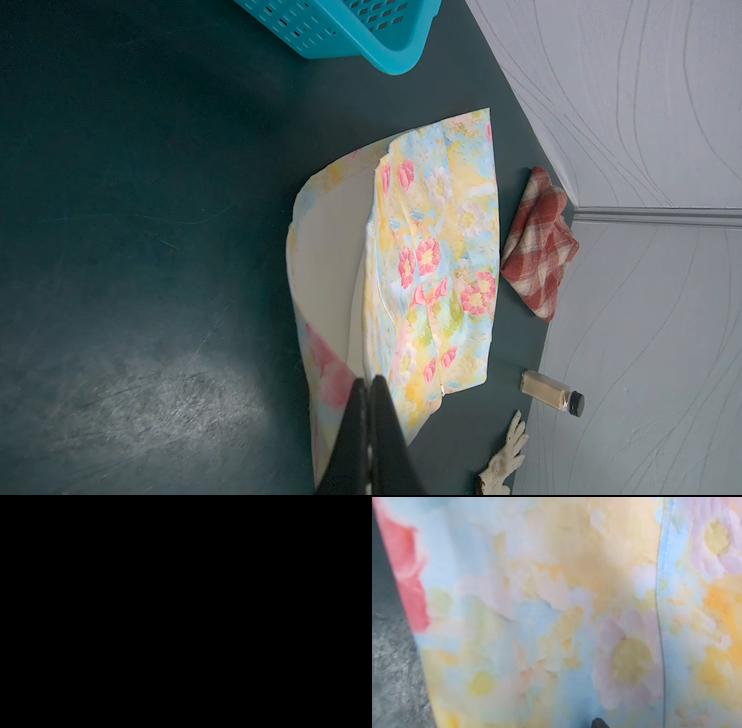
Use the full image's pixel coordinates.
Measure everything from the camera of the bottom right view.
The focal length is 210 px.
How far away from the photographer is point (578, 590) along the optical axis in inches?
4.07

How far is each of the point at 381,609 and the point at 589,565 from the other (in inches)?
4.47

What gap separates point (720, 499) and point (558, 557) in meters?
0.105

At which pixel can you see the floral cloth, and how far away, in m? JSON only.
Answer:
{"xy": [541, 579], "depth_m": 0.095}

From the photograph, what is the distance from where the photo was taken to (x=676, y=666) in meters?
0.126

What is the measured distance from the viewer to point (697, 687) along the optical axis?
0.424 feet

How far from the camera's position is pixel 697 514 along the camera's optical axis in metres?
0.129

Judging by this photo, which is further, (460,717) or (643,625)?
(643,625)

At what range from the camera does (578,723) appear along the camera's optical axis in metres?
0.096

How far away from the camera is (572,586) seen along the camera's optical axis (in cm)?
10.2

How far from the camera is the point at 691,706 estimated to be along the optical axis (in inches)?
5.06

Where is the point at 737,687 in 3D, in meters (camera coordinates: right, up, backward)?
(0.101, -0.041, -0.135)

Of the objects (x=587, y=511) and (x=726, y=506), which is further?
(x=726, y=506)

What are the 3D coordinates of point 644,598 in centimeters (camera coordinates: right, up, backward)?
(4.5, 0.7, -11.9)

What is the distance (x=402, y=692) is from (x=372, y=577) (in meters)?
0.062

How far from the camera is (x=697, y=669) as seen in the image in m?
0.129

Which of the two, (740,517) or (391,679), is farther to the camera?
(740,517)
